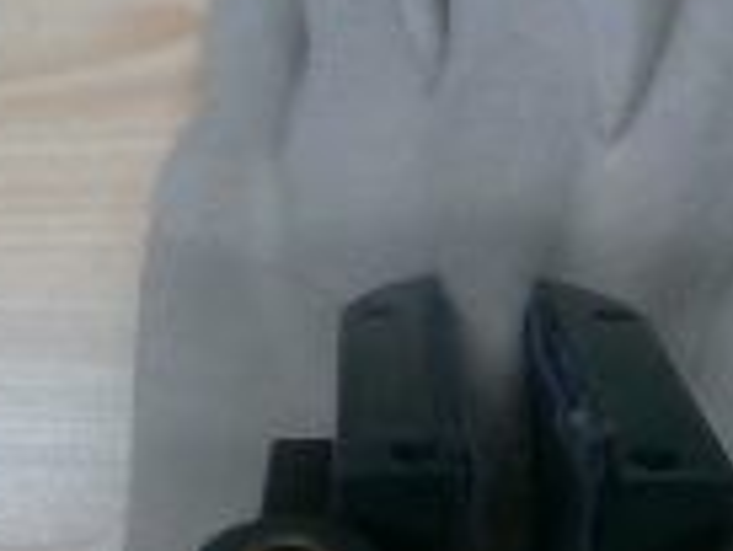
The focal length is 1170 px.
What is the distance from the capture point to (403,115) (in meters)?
0.167

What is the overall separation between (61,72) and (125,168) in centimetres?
2.5

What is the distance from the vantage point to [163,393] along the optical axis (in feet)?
0.513

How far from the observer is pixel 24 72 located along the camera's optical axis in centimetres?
20.2

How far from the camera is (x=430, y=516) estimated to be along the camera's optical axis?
0.250 feet

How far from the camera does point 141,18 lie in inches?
8.15

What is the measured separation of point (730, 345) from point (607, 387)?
5.4cm

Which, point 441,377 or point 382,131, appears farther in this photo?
point 382,131

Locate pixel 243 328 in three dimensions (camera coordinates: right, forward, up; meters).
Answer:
(-0.017, 0.160, -0.007)

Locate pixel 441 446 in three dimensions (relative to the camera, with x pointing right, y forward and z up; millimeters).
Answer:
(5, 79, -12)

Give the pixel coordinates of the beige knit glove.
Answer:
(521, 93)

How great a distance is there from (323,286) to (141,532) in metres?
0.040

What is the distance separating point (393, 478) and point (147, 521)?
78mm

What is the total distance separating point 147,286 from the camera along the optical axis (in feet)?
0.544

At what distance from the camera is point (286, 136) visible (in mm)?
172

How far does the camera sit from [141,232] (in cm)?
18.2
